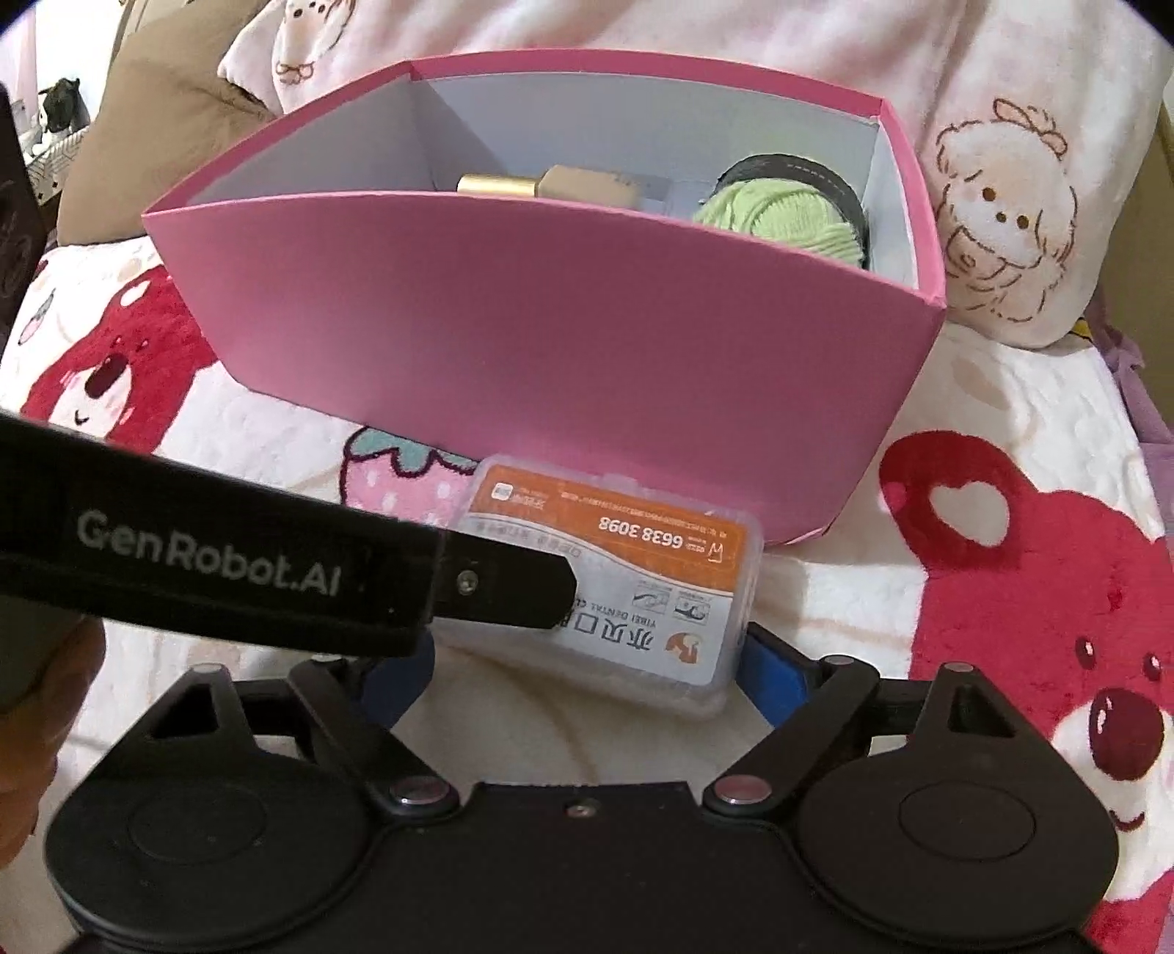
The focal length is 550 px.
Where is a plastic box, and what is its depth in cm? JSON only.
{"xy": [624, 580], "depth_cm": 14.0}
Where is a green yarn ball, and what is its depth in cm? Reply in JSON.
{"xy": [785, 213], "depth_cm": 17.0}
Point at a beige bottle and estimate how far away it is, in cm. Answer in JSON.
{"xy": [580, 184], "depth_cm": 22.9}
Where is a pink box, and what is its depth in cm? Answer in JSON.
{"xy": [558, 309], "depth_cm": 12.4}
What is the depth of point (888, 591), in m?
0.158
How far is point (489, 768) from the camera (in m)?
0.138
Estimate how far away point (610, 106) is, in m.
0.235
